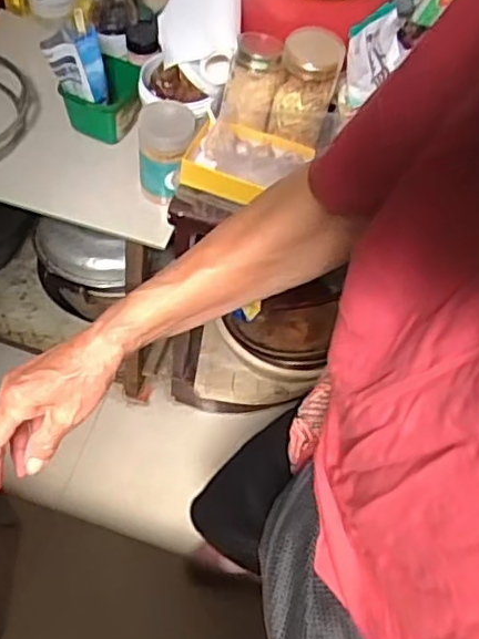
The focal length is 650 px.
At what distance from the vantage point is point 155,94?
3.261 feet

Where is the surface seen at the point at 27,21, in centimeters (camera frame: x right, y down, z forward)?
(-40.3, -55.0, 124.2)

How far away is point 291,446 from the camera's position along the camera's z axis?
0.584 m

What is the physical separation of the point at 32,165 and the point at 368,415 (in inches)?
33.41

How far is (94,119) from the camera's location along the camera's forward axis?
1.034 meters

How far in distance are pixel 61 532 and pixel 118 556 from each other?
142 millimetres

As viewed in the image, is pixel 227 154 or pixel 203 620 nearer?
pixel 227 154

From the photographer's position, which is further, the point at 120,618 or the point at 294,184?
the point at 120,618

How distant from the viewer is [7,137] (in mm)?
1031

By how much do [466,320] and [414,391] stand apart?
46 mm

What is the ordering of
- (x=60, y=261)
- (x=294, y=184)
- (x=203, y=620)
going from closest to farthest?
(x=294, y=184) < (x=60, y=261) < (x=203, y=620)

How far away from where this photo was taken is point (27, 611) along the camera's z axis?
1274 mm

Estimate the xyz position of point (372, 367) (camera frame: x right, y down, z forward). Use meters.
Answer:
(0.072, 0.029, 0.367)

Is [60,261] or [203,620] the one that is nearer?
[60,261]

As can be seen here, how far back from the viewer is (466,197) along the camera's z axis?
28.7 cm

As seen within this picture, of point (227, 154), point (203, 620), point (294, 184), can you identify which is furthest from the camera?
point (203, 620)

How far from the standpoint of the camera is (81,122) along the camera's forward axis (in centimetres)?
105.2

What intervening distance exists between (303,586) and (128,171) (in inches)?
30.81

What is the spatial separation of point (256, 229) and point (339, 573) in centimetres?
25.3

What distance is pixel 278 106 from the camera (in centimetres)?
93.2

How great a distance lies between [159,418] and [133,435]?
7.1 cm

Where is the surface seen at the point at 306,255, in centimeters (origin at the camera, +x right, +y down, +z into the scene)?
(4.7, -4.4, 48.5)

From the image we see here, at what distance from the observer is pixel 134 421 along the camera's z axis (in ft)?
4.702
